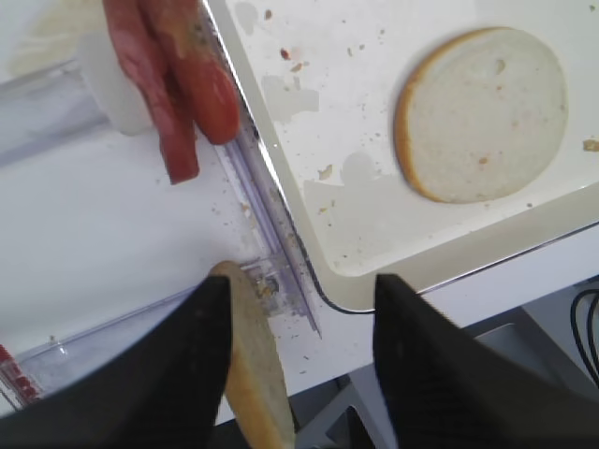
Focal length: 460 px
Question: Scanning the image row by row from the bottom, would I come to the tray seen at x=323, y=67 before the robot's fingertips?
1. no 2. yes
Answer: 1

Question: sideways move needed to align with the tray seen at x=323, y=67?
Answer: Right by 1.2 cm

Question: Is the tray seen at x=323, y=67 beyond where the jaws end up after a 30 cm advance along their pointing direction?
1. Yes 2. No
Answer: 2

